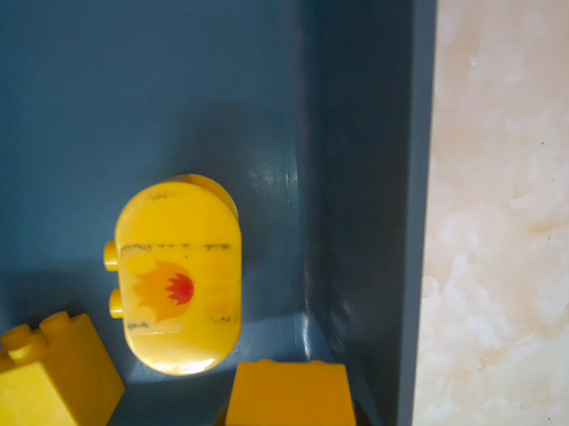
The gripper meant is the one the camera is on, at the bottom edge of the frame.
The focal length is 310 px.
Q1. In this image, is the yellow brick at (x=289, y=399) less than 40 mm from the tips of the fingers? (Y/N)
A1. Y

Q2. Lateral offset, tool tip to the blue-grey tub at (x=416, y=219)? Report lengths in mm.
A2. right: 32

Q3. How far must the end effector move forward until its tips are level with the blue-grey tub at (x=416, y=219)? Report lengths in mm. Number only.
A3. 7

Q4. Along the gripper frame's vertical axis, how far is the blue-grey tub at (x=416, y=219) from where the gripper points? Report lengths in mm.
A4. up: 59

